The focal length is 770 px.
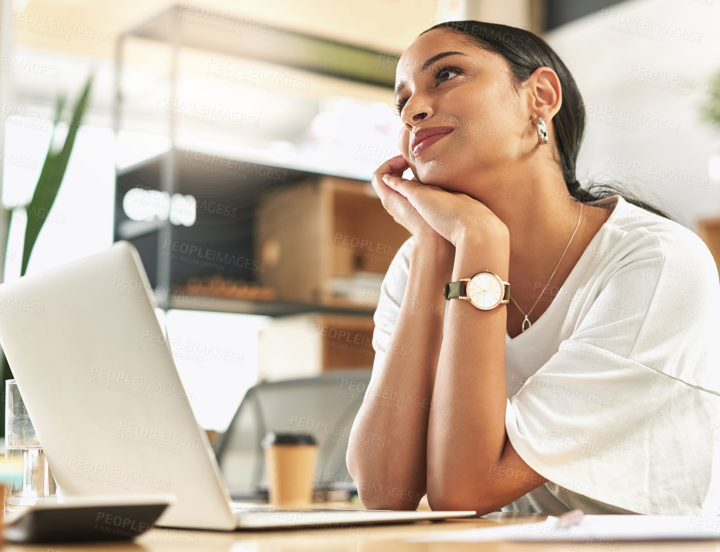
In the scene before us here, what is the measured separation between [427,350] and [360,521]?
1.55 ft

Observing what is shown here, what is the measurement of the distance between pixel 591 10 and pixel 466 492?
10.8 ft

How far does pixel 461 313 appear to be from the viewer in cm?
105

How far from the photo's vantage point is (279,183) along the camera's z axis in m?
3.61

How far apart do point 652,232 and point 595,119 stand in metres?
2.68

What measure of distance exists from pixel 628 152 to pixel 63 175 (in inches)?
94.7

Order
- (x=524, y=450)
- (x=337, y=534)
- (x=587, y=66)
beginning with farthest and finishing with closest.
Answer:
(x=587, y=66) > (x=524, y=450) > (x=337, y=534)

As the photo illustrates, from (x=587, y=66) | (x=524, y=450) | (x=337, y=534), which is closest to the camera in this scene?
(x=337, y=534)

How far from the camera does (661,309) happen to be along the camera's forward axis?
3.30 ft

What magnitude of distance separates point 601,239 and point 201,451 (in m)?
0.79

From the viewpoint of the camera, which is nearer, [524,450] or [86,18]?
[524,450]

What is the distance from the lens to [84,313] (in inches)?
26.1

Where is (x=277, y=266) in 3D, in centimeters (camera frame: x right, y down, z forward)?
(-39, -4, 363)

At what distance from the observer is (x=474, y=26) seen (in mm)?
1336

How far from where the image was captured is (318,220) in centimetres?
352

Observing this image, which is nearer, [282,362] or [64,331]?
[64,331]

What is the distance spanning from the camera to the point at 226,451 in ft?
8.17

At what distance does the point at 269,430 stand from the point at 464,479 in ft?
5.16

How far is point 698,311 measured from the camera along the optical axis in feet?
3.31

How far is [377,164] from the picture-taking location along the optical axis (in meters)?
3.70

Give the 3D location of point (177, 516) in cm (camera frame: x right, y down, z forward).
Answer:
(-16, 21, 66)

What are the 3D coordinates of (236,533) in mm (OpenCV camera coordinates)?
(-106, 220, 658)
